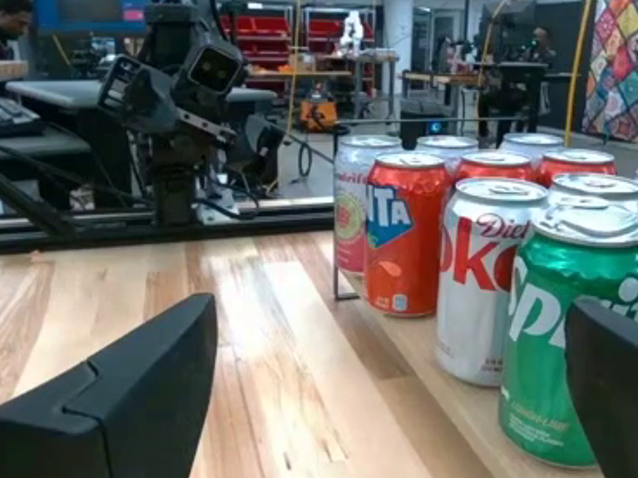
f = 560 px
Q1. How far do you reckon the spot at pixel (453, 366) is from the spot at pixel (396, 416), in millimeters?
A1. Roughly 69mm.

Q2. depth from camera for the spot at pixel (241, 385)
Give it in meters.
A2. Maybe 0.439m.

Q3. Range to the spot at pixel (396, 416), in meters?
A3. Roughly 0.406m from the viewpoint.

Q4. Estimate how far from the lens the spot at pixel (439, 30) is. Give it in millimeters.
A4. 4989mm.

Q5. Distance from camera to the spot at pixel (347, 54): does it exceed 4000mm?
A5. yes

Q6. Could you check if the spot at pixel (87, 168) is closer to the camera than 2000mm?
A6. yes

